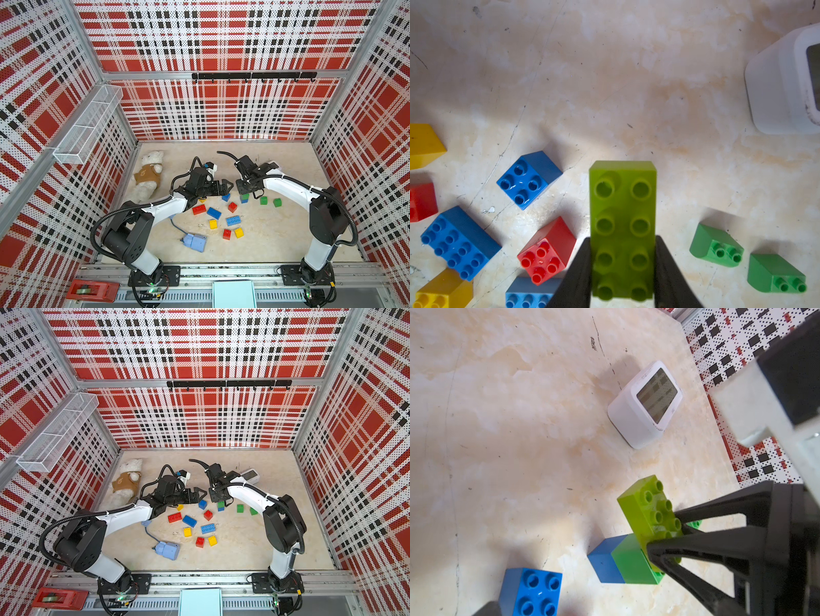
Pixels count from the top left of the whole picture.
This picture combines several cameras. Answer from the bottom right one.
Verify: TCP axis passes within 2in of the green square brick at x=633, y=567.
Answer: no
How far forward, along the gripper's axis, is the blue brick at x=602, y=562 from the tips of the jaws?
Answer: About 4.2in along the axis.
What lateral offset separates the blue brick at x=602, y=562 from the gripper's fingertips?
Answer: I'd say 0.2in left.
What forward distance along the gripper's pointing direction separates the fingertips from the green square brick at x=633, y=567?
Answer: That'd be 3.3in.
